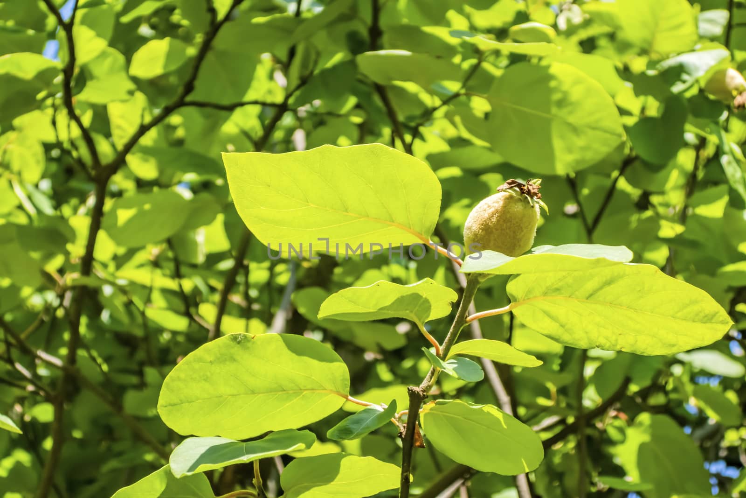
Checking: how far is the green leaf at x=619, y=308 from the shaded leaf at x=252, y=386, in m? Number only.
0.132
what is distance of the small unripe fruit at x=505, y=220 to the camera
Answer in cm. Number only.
34.4
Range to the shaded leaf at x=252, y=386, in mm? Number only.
356
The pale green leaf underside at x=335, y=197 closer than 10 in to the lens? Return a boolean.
False
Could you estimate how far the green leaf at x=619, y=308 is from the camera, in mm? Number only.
334
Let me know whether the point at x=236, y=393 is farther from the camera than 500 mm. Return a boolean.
False
